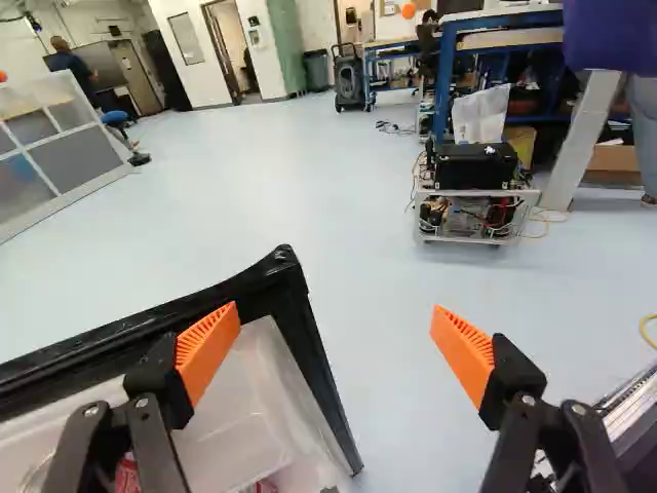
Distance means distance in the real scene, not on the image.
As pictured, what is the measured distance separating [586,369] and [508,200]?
739 mm

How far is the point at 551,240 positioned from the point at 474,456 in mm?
1182

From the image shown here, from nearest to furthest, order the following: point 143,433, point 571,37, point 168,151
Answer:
point 143,433 → point 571,37 → point 168,151

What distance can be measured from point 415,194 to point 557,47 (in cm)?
146.7

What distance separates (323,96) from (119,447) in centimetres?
714.2

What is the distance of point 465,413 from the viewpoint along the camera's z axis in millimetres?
758

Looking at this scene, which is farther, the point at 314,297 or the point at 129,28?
the point at 129,28

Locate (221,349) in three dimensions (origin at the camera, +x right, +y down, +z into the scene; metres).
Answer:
(-0.074, 0.057, 0.152)

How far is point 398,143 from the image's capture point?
276.8 centimetres

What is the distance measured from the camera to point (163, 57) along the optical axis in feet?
18.877

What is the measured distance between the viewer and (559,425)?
9.9 centimetres

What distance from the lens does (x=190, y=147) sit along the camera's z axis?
381.3 cm

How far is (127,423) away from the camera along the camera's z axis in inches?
3.79

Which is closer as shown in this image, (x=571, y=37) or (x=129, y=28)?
(x=571, y=37)

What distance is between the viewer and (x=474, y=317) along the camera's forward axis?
1.008 meters

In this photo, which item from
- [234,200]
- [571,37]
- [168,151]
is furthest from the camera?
[168,151]

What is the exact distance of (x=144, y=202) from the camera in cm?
241.0

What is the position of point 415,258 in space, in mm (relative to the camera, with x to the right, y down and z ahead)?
(412, 0, 1329)

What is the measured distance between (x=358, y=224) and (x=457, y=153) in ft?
2.368

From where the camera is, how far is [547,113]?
1681mm

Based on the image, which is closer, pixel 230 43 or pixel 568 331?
pixel 568 331

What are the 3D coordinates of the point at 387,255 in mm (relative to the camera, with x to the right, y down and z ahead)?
(271, -18, 1377)

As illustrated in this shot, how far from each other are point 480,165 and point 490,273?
1.660 feet
